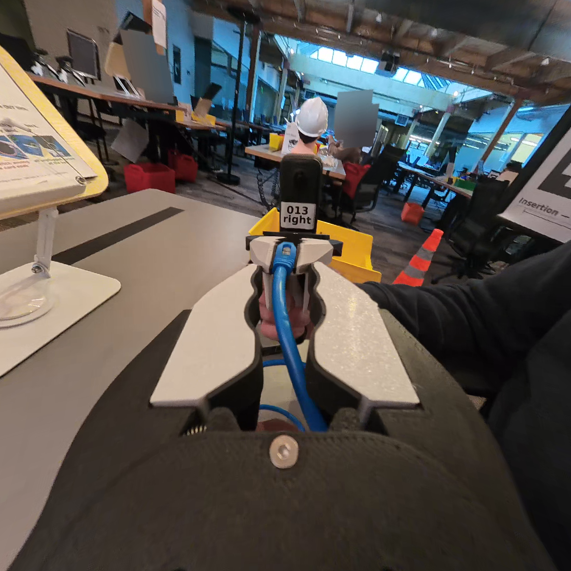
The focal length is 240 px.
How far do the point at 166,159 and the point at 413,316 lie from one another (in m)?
3.710

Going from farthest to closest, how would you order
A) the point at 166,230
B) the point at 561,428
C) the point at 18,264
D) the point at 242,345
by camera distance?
the point at 166,230 > the point at 18,264 > the point at 561,428 > the point at 242,345

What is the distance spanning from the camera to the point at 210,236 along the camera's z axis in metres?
0.664

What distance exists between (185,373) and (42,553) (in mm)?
37

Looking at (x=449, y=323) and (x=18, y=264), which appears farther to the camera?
(x=18, y=264)

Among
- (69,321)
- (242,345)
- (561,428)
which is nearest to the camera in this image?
(242,345)

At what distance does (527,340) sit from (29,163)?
681 millimetres

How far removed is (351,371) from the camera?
0.228ft

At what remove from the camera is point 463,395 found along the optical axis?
64 mm

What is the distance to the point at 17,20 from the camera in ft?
15.143

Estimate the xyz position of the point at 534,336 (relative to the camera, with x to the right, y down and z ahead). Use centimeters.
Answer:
(32.9, 6.7, 31.9)

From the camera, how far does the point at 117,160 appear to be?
343.7 centimetres

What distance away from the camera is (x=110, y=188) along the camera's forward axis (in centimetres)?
255.7

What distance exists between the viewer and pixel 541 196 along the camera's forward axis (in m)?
0.531

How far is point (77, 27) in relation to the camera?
4.662 meters

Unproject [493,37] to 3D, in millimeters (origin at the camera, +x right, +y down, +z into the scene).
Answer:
(2616, -3140, 3033)

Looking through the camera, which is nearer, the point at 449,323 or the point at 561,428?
the point at 561,428

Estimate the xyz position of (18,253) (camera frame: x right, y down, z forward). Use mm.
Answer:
(-494, -61, 441)

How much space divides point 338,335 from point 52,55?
842.5cm

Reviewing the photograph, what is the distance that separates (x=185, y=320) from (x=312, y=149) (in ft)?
6.266

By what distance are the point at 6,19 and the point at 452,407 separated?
28.364ft

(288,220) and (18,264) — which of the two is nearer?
(288,220)

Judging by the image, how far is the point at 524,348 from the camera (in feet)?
1.076
